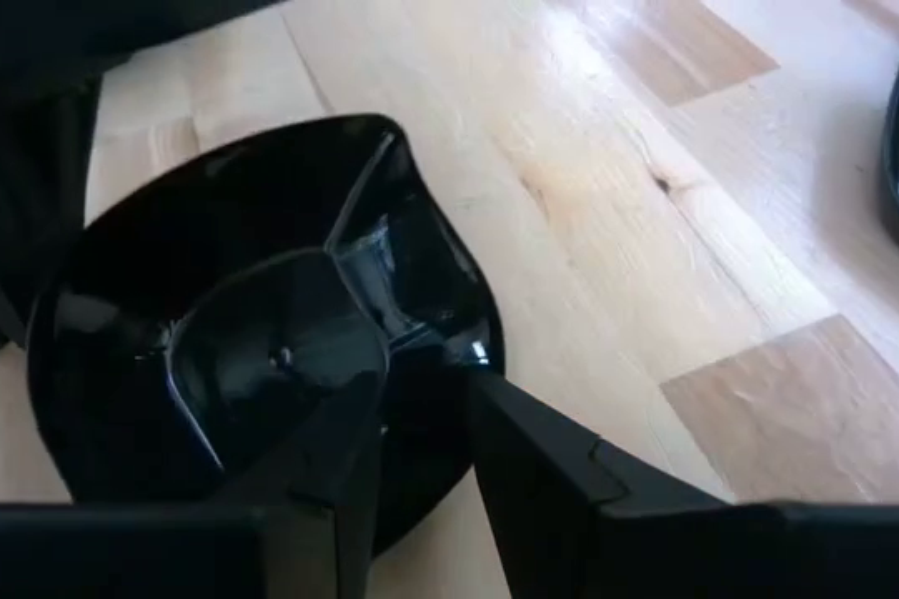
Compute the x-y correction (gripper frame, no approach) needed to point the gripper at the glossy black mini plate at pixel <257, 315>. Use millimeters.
40 mm left, 8 mm up
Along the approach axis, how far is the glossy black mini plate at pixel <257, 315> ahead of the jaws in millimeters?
26 mm
